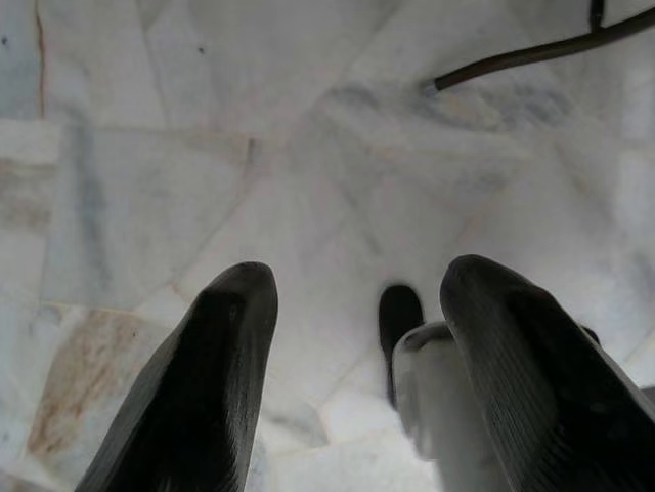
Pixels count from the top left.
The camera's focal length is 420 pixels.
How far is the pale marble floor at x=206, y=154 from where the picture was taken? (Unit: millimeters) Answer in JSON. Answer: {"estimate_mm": 719}
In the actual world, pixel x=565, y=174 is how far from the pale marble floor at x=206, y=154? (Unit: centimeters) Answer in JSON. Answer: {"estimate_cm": 59.5}
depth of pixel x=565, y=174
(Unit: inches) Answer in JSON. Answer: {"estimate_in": 26.3}
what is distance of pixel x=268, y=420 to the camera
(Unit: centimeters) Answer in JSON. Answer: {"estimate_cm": 68.4}
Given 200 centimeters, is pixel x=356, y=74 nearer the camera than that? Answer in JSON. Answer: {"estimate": true}
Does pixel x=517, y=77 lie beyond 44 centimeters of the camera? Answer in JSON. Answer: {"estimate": true}
